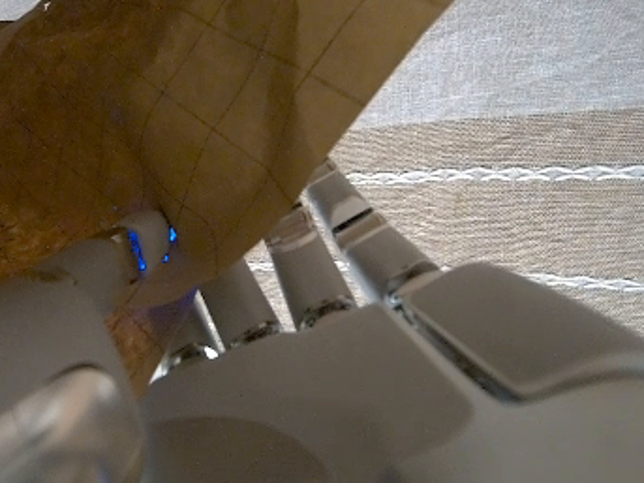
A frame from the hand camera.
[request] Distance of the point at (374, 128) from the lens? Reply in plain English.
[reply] I'd say 48.2 cm.
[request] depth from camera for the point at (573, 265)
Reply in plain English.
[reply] Roughly 51.3 cm from the viewpoint.
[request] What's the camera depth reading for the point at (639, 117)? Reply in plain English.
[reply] Roughly 44.9 cm.
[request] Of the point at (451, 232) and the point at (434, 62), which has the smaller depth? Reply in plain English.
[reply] The point at (434, 62) is closer.
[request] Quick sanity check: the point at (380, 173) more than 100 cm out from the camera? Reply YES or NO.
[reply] NO
